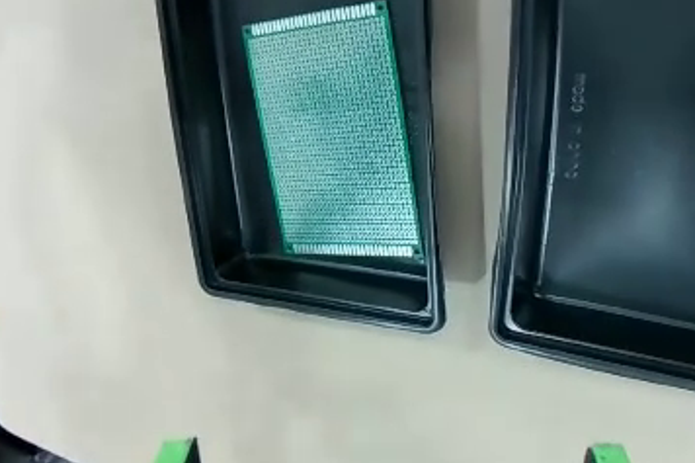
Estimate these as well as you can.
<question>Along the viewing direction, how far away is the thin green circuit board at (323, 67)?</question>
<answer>About 31.9 cm from the camera.</answer>
